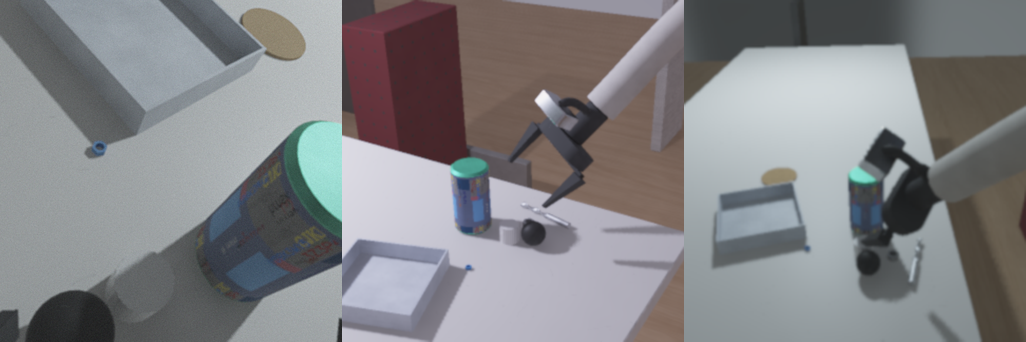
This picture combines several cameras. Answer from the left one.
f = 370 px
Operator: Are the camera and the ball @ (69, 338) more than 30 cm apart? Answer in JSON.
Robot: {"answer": false}
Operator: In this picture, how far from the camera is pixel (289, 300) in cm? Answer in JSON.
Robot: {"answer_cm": 26.0}
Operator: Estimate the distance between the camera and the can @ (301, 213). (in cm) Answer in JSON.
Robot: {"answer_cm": 15.5}
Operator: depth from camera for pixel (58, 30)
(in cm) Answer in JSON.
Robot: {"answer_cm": 29.7}
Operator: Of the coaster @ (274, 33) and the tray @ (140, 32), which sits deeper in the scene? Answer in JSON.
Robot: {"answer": "coaster"}
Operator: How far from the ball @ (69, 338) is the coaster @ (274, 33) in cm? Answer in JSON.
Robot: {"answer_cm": 37.9}
